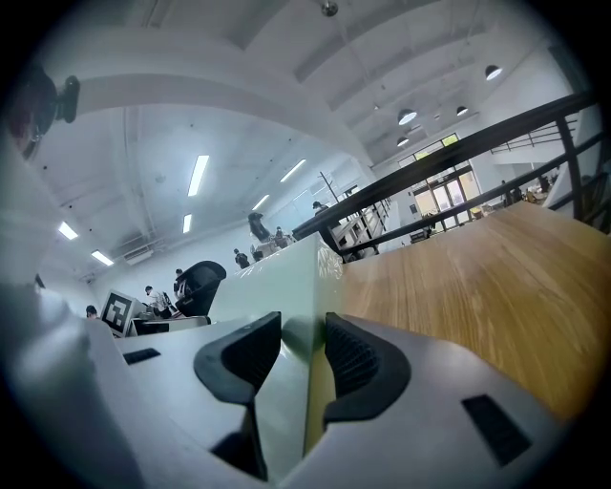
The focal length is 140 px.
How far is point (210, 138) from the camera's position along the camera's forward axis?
7.889 ft

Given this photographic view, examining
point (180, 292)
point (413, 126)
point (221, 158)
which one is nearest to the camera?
point (180, 292)

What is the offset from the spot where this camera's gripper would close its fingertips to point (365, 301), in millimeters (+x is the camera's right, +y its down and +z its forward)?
(168, 102, 236)

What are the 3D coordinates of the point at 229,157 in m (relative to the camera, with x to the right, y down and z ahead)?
(-1.980, -2.285, 3.298)

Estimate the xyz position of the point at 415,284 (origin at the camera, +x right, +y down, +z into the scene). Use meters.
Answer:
(0.271, 0.101, 0.288)

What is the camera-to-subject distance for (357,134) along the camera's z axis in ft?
14.594

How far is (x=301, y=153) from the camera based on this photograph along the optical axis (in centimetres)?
477.6

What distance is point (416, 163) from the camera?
428 millimetres

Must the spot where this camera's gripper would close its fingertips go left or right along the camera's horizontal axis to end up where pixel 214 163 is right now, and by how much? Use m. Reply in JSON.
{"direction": "left", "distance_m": 2.329}

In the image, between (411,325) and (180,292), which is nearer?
(411,325)

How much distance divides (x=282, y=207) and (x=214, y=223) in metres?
2.893

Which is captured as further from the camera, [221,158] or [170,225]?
[170,225]

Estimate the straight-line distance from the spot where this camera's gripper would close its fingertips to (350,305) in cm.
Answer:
31.0

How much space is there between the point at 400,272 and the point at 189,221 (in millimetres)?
4884

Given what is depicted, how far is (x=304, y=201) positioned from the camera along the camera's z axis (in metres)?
5.700

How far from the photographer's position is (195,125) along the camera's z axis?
1.878 meters

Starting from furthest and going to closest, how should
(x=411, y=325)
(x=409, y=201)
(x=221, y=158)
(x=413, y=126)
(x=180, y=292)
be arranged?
(x=409, y=201) → (x=413, y=126) → (x=221, y=158) → (x=180, y=292) → (x=411, y=325)

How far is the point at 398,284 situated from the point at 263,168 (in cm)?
544.9

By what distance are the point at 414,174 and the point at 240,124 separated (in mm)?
3655

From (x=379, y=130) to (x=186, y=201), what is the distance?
286.11 inches

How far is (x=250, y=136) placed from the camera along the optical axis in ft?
10.000

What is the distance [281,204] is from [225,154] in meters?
3.205

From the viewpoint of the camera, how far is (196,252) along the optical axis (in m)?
4.537

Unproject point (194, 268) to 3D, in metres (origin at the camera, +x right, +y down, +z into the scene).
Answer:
(-0.570, 0.140, 0.643)

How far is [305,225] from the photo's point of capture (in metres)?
0.820

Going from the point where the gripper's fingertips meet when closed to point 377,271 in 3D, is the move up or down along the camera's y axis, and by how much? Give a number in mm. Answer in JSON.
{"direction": "down", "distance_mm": 45}
